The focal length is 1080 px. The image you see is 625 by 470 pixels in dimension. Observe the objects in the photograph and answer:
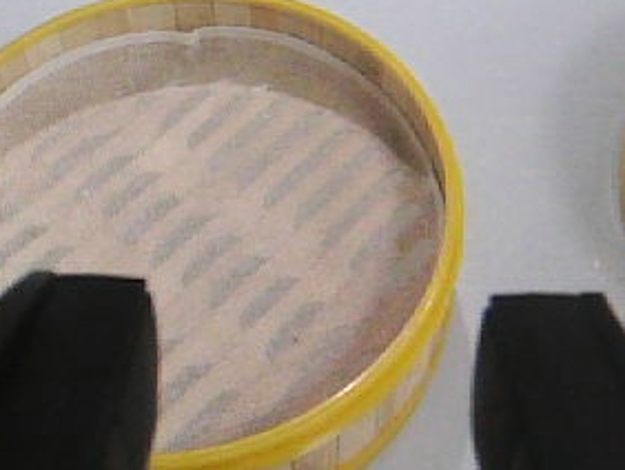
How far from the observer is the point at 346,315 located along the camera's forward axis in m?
0.434

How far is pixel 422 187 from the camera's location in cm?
45.5

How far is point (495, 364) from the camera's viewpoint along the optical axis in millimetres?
106

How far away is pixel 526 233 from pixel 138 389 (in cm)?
39.4

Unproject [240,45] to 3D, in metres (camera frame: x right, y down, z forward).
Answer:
(-0.033, -0.087, 0.492)

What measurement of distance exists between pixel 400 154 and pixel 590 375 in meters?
0.370

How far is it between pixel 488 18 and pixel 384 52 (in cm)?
11.7

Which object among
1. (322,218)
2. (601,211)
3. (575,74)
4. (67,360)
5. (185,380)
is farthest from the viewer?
(575,74)

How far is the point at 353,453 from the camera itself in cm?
40.8

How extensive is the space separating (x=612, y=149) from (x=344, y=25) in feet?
0.468

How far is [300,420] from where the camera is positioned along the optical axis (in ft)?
1.237

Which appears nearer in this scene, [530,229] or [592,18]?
[530,229]

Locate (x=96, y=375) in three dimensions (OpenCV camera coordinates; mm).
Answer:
(-19, 12, 100)

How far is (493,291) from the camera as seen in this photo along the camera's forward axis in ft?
1.534

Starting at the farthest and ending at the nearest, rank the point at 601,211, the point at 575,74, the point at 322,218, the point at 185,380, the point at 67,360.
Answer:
1. the point at 575,74
2. the point at 601,211
3. the point at 322,218
4. the point at 185,380
5. the point at 67,360

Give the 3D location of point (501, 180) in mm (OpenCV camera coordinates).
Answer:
(87, -25, 499)

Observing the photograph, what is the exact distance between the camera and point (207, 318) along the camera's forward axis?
0.436 meters

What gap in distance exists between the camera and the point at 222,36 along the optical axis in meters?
0.492

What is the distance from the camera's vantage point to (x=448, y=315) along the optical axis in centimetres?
45.0

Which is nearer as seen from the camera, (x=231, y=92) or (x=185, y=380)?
(x=185, y=380)

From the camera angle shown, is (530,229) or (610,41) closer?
(530,229)

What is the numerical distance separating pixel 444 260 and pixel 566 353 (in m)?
0.300

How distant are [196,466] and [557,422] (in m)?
0.288
